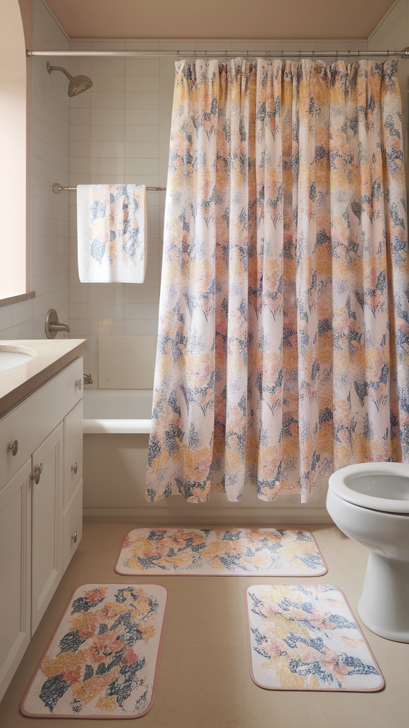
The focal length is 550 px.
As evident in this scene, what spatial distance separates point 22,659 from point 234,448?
1.12 metres

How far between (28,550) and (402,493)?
1258mm

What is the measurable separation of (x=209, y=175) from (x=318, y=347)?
871 mm

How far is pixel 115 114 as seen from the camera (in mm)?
3193

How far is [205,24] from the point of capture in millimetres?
2902

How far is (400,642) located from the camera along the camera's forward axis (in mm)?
1742

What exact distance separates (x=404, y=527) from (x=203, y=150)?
1.63m

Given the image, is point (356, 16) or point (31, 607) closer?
point (31, 607)

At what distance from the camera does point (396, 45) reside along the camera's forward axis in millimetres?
2600

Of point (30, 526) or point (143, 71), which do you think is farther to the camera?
point (143, 71)

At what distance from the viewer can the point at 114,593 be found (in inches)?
77.9

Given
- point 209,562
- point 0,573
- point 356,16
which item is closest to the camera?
point 0,573

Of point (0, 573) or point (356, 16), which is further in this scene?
point (356, 16)

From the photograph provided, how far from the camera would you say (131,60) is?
10.4 feet

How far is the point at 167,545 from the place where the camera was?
7.65 ft

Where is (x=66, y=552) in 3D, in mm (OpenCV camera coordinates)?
(-470, 647, 1894)

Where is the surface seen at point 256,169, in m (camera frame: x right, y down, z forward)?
(0.22, -0.82, 2.32)

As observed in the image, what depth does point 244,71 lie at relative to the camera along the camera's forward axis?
2281 millimetres

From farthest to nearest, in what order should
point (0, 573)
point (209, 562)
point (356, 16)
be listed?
1. point (356, 16)
2. point (209, 562)
3. point (0, 573)

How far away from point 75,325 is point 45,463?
6.02 ft

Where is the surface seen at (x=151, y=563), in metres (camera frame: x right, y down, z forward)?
(-0.21, 0.79, 2.19)

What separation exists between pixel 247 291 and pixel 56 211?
4.25 ft

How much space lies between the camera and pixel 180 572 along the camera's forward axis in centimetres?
212
